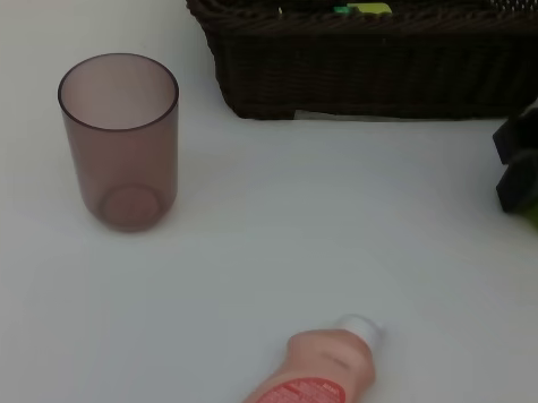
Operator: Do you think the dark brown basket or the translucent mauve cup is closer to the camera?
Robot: translucent mauve cup
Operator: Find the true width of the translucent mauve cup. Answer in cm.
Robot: 6.4
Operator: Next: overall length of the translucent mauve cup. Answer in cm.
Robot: 11.1
